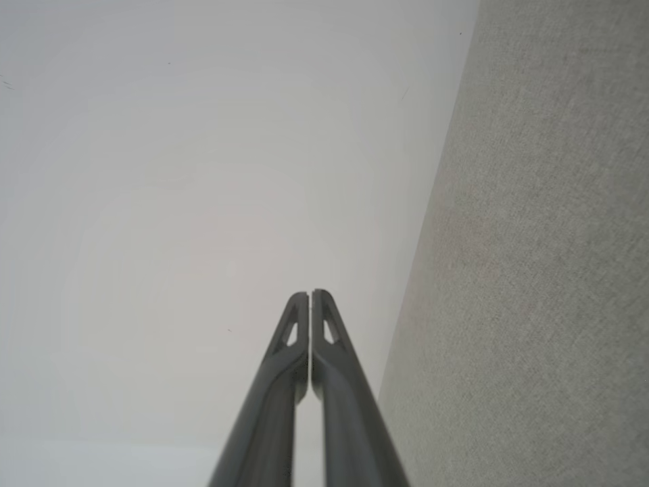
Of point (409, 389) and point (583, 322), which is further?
point (409, 389)

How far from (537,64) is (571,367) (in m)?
0.179

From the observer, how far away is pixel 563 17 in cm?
18.8

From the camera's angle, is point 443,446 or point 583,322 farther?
point 443,446

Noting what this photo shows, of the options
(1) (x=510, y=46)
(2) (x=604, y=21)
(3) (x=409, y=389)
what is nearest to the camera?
(2) (x=604, y=21)

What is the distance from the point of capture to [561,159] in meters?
0.186

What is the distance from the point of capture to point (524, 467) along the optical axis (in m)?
0.203

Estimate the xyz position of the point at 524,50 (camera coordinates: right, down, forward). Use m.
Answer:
(0.133, -0.129, 0.225)

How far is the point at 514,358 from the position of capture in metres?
0.217

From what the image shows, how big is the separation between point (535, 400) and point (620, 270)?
9.3 centimetres

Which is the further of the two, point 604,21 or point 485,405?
point 485,405

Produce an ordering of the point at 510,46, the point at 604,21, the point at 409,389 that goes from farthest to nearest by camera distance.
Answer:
the point at 409,389, the point at 510,46, the point at 604,21

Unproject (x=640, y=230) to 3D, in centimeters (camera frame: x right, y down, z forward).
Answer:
(13.1, -0.5, 14.2)

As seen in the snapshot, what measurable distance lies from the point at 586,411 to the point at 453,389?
5.58 inches

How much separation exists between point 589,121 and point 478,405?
202 mm

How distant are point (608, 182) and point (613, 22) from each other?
75 millimetres

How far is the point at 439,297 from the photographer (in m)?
0.337

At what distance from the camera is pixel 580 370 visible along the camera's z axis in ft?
0.554

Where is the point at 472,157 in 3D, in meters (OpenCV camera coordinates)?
(0.125, -0.072, 0.288)

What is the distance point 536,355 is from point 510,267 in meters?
0.056

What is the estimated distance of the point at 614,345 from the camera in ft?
0.497

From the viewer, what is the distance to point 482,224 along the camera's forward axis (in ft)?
0.861

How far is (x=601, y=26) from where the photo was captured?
16.2cm
